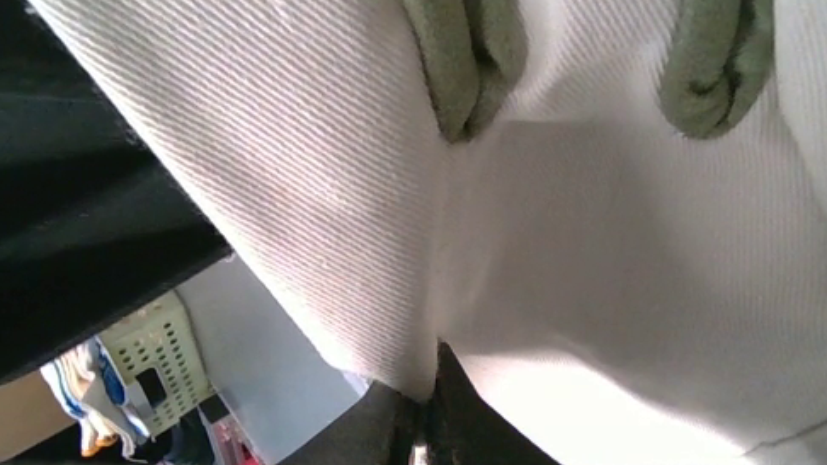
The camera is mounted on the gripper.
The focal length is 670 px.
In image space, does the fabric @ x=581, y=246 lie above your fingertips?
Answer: Yes.
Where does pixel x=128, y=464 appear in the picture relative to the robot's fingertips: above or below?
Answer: In the picture, pixel x=128, y=464 is below the robot's fingertips.
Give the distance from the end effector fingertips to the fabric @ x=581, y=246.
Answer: The gap between the jaw tips and the fabric @ x=581, y=246 is about 4.4 centimeters.
